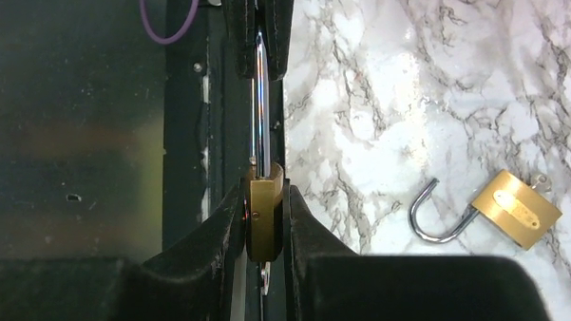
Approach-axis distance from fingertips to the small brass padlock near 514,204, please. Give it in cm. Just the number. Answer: 10.8
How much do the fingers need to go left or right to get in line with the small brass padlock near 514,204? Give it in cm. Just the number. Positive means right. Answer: 23.8
